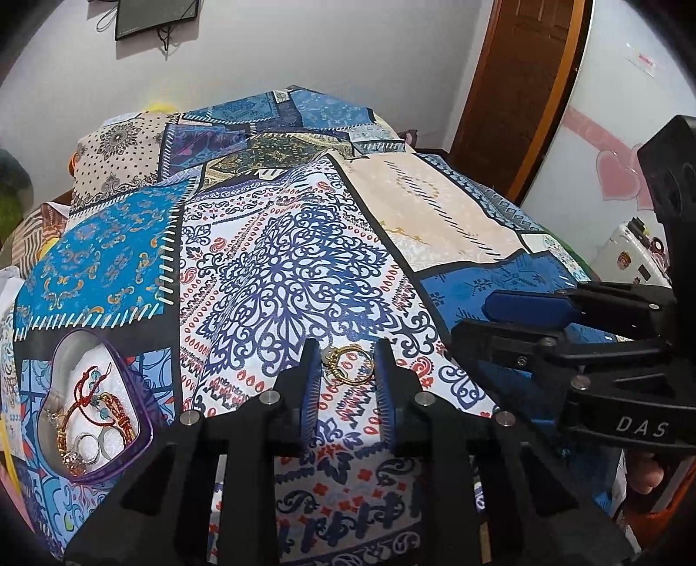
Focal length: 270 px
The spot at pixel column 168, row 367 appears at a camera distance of 0.138 m.
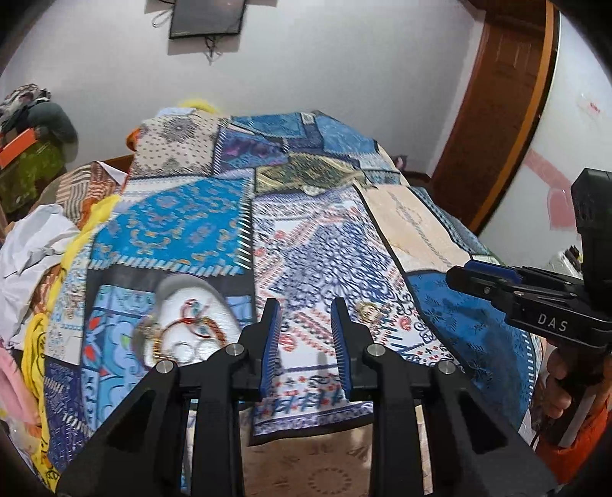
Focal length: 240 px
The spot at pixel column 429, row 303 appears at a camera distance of 0.215 m.
